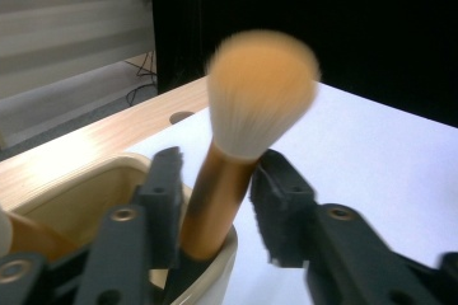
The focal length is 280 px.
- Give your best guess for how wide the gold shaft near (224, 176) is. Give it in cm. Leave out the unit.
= 1.6
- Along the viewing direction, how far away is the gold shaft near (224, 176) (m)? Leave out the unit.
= 0.084
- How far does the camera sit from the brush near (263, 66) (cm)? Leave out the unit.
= 7.7
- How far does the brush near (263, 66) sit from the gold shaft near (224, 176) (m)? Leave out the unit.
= 0.034
